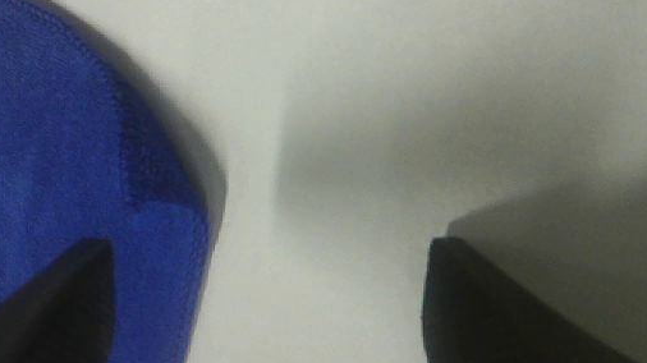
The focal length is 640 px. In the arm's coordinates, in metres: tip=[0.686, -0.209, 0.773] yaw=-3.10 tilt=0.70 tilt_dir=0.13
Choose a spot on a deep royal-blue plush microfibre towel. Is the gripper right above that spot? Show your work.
Deep royal-blue plush microfibre towel: at (10, 147)
Where the gripper would land: (359, 215)
Error right in the image ~ -0.131 m
Error up in the image ~ -0.023 m (measured parallel to the ground, though from here the point appears above the landing spot)
Image right, in the arm's axes = (cos(yaw), sin(yaw)) = (cos(-3.10), sin(-3.10)) = (-0.999, -0.042)
Image up, in the arm's axes = (-sin(yaw), cos(yaw)) = (0.042, -0.999)
Move = error right * image right + error up * image up = -0.131 * (-0.999, -0.042) + (-0.023) * (0.042, -0.999) = (0.130, 0.028) m
New position = tip + move = (0.686, -0.209) + (0.130, 0.028) = (0.816, -0.181) m
Length of the move = sqrt(0.130**2 + 0.028**2) = 0.133 m
Lined up (within 0.02 m)? 0.133 >= 0.02, so no
